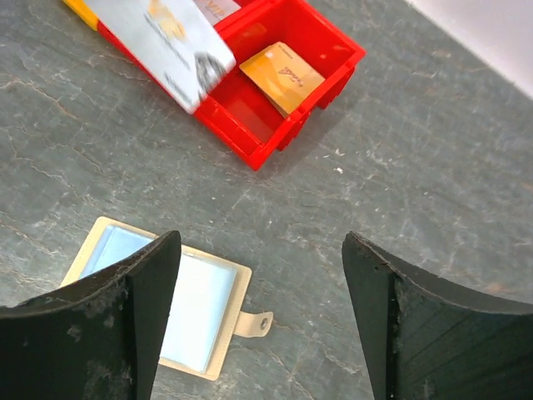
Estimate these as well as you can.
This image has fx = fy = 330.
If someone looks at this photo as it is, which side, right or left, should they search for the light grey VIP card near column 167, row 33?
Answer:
left
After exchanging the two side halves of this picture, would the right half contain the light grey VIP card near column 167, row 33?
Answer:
yes
